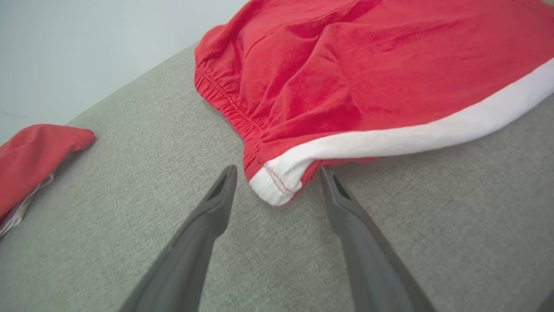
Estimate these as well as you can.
- Distance from camera: which is greater, the spot at (383, 191) or the spot at (377, 84)?
- the spot at (377, 84)
- Quick check: how far is the spot at (250, 275) from the spot at (377, 84)? Answer in cm.
- 15.4 cm
- Is it the case that the spot at (312, 51) is closer to the camera than the spot at (392, 235)? (Y/N)
- N
- If you measured straight from the spot at (487, 116) to the spot at (383, 191) with a ruler, what would you get? Answer in cm.
- 8.1 cm
- Report the depth value at the spot at (250, 275). Answer in cm.
- 11.4 cm
- what's the real distance the spot at (334, 141) to the spot at (392, 235)
Answer in cm.
- 6.2 cm
- Where along the depth axis is the spot at (487, 116), counting from the camera? Answer in cm.
- 12.5 cm
- Is the spot at (334, 141) more distant from the camera than 20 cm? (Y/N)
- N
